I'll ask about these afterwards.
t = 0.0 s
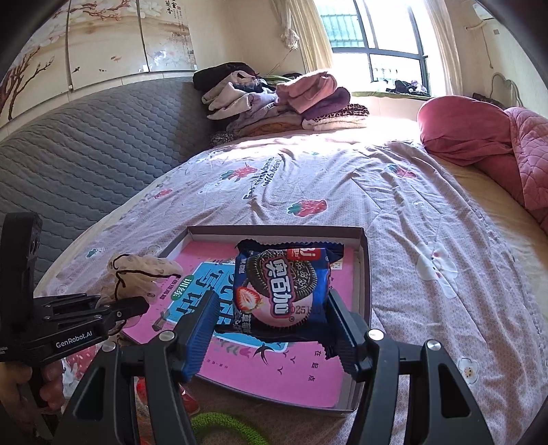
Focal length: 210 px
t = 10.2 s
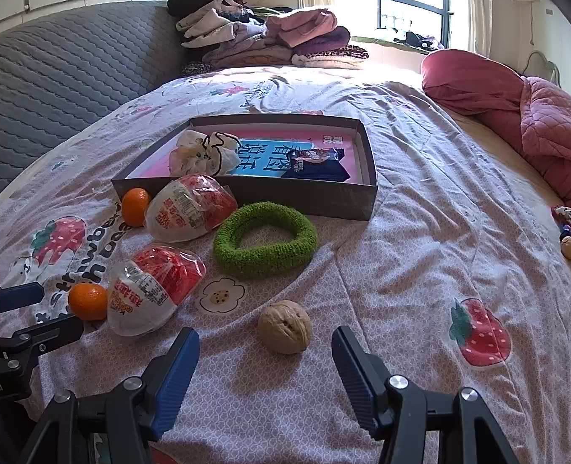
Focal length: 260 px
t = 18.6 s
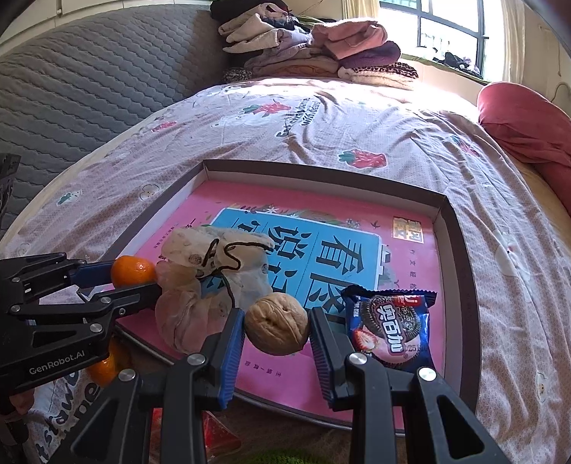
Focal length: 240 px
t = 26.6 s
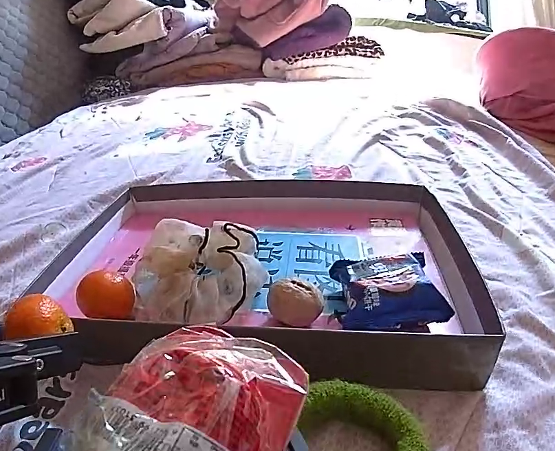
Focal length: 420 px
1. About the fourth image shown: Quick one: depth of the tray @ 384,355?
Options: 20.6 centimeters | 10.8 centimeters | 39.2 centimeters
20.6 centimeters
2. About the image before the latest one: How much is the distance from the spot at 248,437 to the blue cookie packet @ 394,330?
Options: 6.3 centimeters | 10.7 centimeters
10.7 centimeters
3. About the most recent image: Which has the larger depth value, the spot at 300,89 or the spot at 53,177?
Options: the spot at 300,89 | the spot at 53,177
the spot at 300,89
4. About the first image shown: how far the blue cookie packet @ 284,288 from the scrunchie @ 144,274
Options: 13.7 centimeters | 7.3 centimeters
13.7 centimeters
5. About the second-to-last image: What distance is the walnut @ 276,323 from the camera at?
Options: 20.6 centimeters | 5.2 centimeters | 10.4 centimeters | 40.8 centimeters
10.4 centimeters
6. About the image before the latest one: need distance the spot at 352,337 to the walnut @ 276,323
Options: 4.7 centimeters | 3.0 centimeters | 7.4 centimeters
4.7 centimeters
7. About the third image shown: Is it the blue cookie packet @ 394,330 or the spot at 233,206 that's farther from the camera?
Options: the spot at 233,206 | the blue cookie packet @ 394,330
the spot at 233,206
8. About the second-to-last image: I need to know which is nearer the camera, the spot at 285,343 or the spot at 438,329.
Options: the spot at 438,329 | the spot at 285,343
the spot at 285,343
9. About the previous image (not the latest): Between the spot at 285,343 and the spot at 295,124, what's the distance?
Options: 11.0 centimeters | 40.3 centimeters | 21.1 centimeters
40.3 centimeters
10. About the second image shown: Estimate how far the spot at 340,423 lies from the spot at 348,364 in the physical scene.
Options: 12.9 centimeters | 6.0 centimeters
6.0 centimeters
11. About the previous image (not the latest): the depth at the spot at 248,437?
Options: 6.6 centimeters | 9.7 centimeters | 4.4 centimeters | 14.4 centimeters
9.7 centimeters
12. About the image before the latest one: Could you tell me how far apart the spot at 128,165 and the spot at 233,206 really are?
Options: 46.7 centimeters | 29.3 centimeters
29.3 centimeters
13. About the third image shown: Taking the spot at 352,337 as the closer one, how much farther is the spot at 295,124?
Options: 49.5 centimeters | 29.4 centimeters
29.4 centimeters
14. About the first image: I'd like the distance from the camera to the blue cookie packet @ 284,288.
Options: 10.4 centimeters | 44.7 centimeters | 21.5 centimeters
10.4 centimeters
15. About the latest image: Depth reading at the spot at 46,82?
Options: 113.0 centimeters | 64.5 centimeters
113.0 centimeters
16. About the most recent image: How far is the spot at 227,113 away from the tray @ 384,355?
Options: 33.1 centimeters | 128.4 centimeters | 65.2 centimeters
65.2 centimeters
